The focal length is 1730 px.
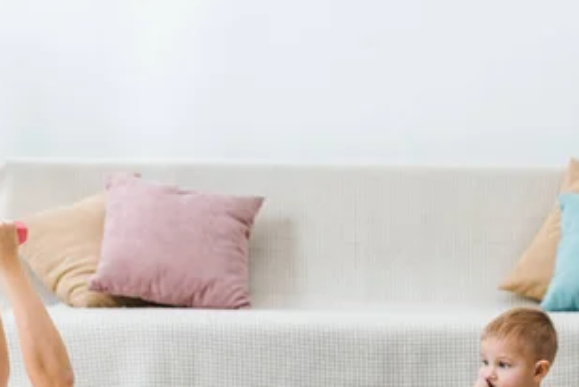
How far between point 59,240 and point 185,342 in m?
0.71

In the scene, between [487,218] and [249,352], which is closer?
[249,352]

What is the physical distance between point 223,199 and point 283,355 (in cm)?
75

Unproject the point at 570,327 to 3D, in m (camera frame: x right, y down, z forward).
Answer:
(0.66, 0.31, 4.03)

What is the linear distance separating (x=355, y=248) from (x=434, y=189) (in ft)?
0.90

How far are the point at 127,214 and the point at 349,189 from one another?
0.64 meters

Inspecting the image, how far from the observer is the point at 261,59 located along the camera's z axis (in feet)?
16.5

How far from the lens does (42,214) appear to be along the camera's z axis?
4618 millimetres

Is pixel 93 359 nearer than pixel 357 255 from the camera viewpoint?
Yes

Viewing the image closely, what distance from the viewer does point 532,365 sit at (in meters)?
3.55

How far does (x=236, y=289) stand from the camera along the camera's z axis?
4467 millimetres

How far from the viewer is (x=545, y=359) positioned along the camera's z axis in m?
3.56

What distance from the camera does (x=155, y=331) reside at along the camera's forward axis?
400 centimetres

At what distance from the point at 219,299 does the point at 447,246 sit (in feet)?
2.28

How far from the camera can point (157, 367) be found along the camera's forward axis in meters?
3.98

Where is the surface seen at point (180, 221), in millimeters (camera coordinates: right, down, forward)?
(-285, 74, 4521)

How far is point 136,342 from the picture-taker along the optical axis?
3992 millimetres

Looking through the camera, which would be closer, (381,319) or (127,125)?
(381,319)

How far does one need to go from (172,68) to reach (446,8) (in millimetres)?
810

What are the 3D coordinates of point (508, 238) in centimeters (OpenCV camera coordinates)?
(60, 12, 473)

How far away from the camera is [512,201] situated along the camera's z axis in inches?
187
